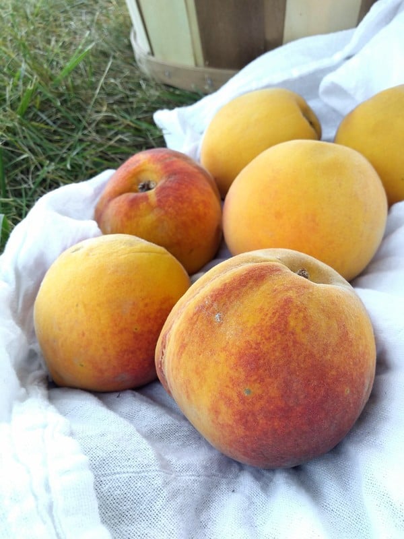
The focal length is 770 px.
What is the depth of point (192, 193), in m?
0.365
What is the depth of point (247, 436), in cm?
27.2
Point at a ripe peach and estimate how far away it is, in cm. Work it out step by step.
Location: (268, 356)
Edge pixels: (204, 275), (337, 441)
Size in pixels = √((337 − 204)² + (441 − 275)²) = 213 px
Actual size ≈ 7.5 cm
Depth = focal length × actual size / size in pixels = 770 × 7.5 / 213 = 27.1 cm
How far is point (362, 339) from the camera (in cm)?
27.8
